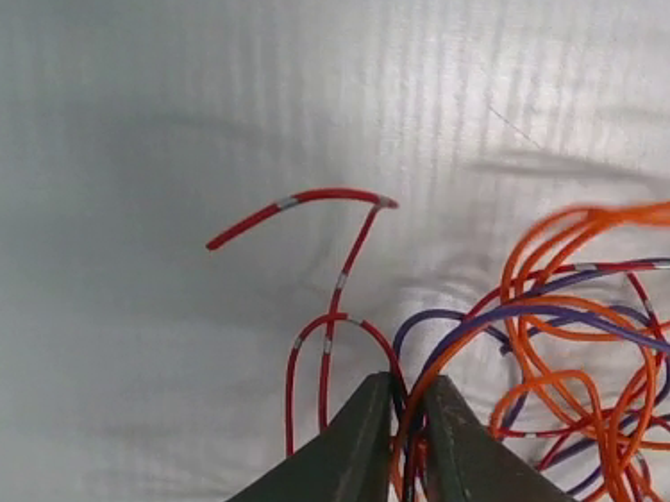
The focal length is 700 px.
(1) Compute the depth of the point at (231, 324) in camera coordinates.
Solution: 15.3 cm
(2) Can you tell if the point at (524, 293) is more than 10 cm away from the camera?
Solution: Yes
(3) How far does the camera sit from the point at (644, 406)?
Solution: 15.4 cm
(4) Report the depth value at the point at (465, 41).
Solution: 14.2 cm
